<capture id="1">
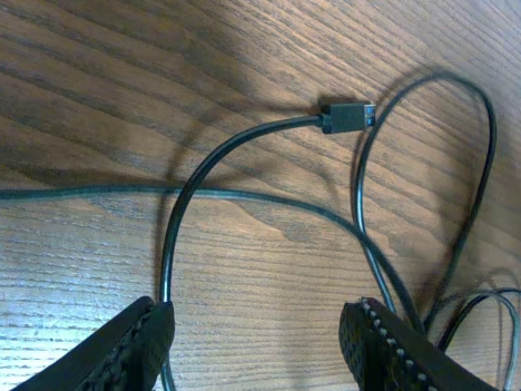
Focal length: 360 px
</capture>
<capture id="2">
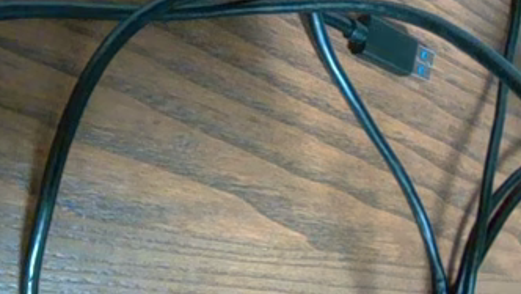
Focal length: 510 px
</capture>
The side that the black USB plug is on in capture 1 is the right.
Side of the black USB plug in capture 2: right.
